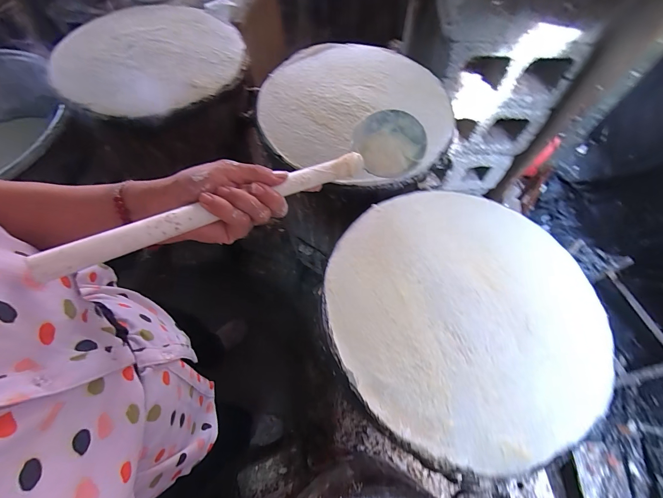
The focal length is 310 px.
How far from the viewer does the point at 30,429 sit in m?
0.184

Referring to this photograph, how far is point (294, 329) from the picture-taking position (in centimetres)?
118.6

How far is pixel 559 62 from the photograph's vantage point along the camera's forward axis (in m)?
0.860

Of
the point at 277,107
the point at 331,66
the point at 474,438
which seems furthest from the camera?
the point at 331,66

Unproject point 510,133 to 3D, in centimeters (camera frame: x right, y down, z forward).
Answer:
(62.7, -40.3, 108.1)

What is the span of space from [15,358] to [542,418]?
499 millimetres

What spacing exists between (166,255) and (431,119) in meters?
0.965

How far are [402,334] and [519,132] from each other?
1.007m

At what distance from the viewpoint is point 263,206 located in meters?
0.284

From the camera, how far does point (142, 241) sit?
24.0cm

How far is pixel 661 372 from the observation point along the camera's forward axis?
1049 mm

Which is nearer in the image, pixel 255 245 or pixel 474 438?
pixel 474 438

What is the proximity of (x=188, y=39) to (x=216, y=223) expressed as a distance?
628 mm

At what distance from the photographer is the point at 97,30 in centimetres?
66.1

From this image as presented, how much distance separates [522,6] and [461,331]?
2.637 ft

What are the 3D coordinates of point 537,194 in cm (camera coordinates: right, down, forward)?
(101.0, -26.9, 151.9)

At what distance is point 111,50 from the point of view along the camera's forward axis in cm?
64.4

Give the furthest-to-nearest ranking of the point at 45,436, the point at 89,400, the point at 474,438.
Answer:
the point at 474,438 → the point at 89,400 → the point at 45,436

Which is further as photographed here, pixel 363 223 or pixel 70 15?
pixel 70 15

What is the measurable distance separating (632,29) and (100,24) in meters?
1.199

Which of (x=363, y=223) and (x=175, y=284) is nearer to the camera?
(x=363, y=223)

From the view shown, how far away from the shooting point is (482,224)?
1.584 ft

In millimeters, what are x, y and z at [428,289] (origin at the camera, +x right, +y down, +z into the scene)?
(134, 56, 427)
